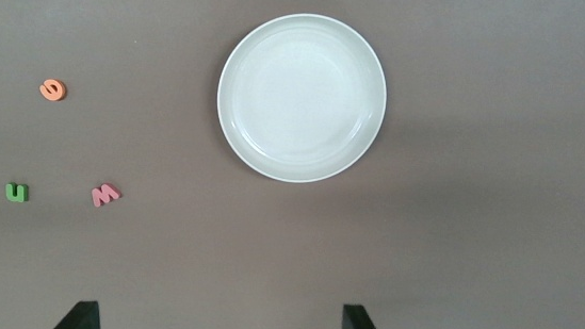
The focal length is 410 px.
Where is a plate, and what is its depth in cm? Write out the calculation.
Pixel: (303, 97)
Edges: (217, 97), (385, 97)
Span in the image = 385 - 217 = 168 px
Actual span ≈ 19.6 cm
Depth = focal length × actual span / span in the image = 410 × 19.6 / 168 = 47.8 cm
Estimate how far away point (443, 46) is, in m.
0.489
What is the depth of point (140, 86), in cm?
50.1
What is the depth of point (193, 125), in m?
0.514
